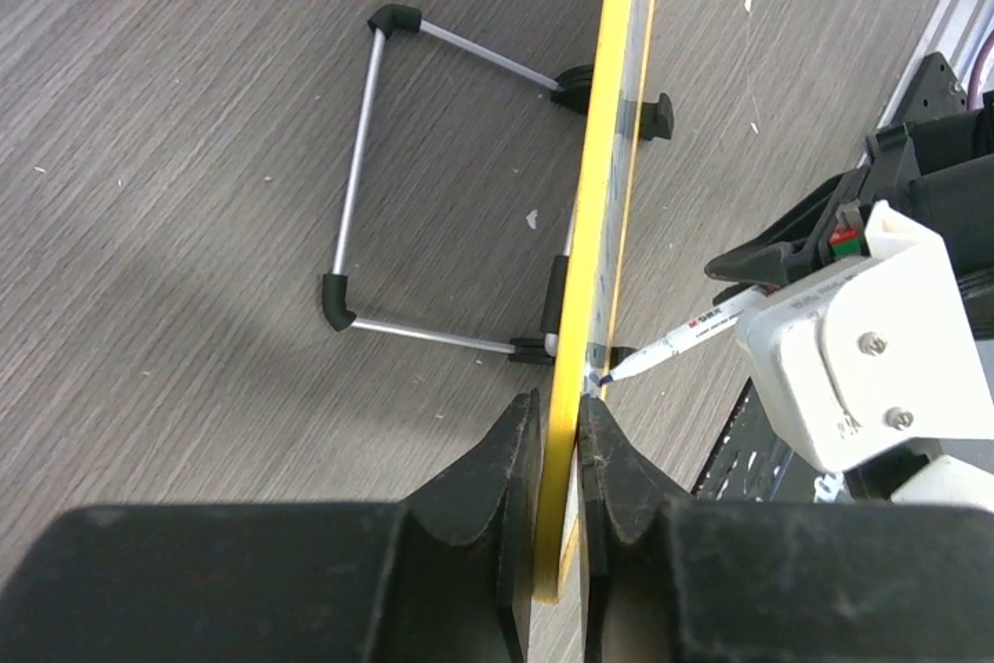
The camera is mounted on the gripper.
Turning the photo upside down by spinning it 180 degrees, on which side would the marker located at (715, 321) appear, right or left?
left
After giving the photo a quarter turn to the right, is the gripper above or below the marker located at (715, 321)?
above
